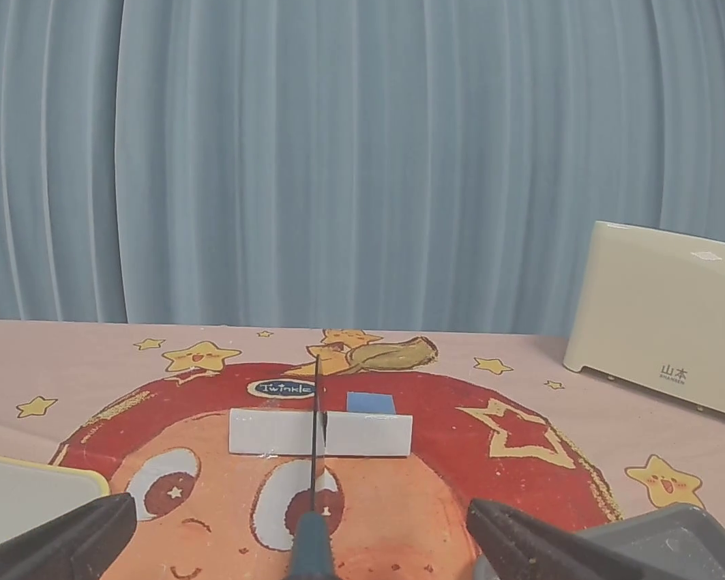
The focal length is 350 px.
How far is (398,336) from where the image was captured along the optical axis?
17.23 inches

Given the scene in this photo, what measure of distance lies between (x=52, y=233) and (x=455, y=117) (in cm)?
117.9

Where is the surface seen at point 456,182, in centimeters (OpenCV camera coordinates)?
(24.6, -27.8, 90.9)

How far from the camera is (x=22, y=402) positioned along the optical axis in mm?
209

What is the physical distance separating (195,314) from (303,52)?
0.754m

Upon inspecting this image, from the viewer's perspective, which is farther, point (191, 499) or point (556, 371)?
point (556, 371)

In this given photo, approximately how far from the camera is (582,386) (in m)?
0.324

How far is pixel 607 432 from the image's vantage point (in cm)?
24.3

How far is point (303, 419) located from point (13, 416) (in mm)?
243

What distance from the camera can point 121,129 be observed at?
2.470 feet

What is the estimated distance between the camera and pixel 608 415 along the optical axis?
0.269 metres

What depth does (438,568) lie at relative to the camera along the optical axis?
5.20 inches

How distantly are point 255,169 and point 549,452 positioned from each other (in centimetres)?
88.6

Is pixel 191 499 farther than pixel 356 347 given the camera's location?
No

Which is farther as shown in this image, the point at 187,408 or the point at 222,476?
the point at 187,408

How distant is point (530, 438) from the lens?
0.237 meters

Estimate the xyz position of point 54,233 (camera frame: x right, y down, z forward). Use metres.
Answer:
(-0.902, -0.194, 0.813)

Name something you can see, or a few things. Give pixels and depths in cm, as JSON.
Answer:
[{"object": "white holder", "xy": [372, 435], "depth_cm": 21.0}]
